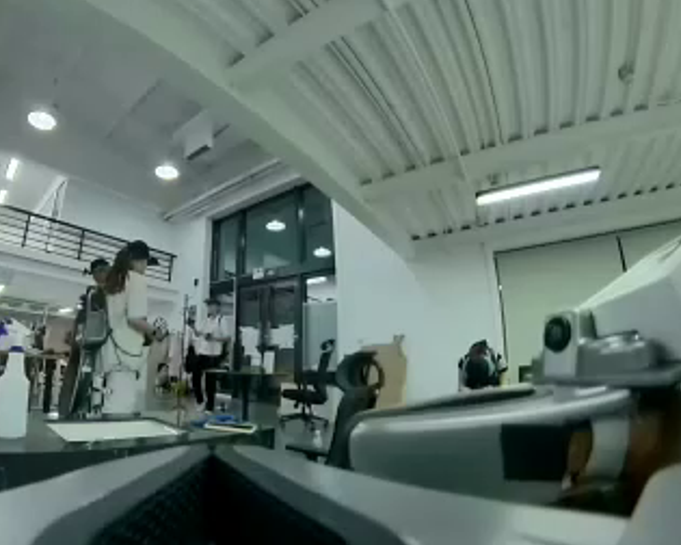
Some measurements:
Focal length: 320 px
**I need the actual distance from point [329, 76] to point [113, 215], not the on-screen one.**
6.26 m.

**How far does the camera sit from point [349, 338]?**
4.99 m.

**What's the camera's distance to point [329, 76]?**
1.96 m.

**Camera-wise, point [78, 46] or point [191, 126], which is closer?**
Point [78, 46].

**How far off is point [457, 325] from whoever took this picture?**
4.50 m.

